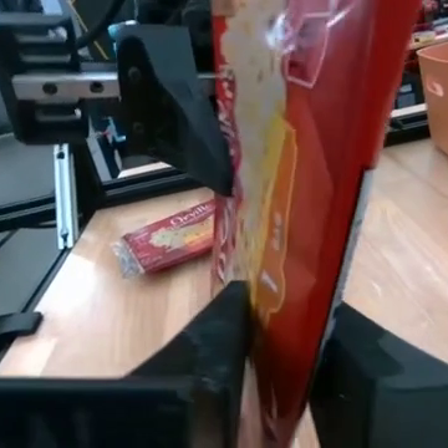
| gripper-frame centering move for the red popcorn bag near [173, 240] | left 6.4 centimetres and down 9.9 centimetres |
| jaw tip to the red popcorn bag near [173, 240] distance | 29.9 centimetres |
